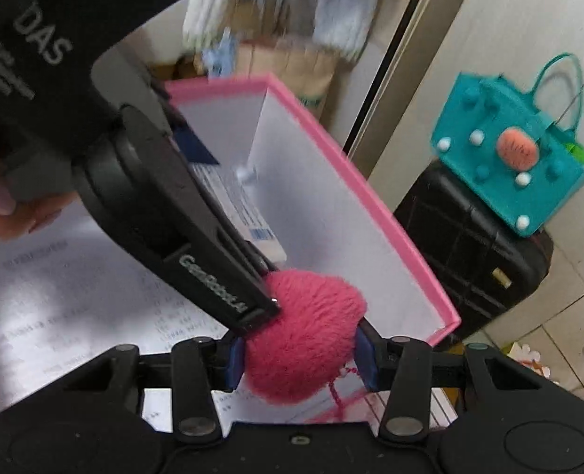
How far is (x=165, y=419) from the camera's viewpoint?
187mm

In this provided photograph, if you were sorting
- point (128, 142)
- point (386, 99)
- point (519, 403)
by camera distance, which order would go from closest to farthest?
1. point (519, 403)
2. point (128, 142)
3. point (386, 99)

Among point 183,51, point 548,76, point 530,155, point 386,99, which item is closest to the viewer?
point 530,155

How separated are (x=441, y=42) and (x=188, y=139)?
0.90m

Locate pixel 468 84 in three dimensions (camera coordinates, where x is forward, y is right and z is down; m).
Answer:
(0.558, 0.332, -0.290)

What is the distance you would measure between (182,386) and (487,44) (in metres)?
0.90

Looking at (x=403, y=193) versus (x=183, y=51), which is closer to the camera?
(x=403, y=193)

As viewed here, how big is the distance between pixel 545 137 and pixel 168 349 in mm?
644

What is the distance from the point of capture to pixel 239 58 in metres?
1.00

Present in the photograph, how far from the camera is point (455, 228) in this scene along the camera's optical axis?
67.3 centimetres

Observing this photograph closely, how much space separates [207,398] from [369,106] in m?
0.79

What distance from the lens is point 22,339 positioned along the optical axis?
0.604 ft

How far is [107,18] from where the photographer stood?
55 mm

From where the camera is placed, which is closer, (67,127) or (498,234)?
(67,127)

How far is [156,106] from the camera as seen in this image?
4.88 inches

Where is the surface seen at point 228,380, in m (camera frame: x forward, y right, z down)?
(0.097, -0.019, 0.042)

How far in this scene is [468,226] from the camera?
0.65 metres

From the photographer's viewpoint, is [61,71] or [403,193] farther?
[403,193]

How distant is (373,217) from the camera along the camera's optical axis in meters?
0.20

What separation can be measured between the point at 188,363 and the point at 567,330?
3.330 feet

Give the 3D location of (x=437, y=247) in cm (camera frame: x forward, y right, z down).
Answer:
(72.4, 31.9, 2.1)

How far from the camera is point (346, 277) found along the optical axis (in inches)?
9.05

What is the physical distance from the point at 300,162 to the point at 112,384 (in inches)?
7.78
